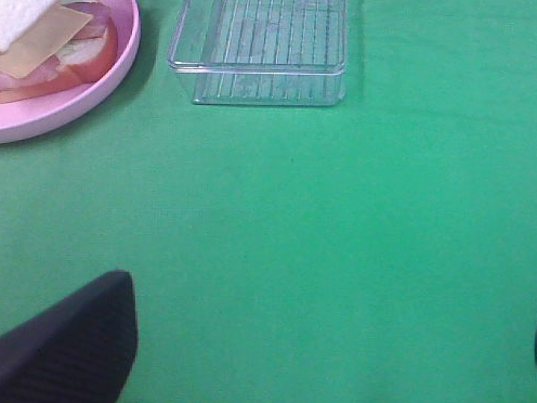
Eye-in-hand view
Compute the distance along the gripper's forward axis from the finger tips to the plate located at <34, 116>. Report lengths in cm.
31cm forward.
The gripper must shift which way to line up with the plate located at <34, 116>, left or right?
Left, no doubt.
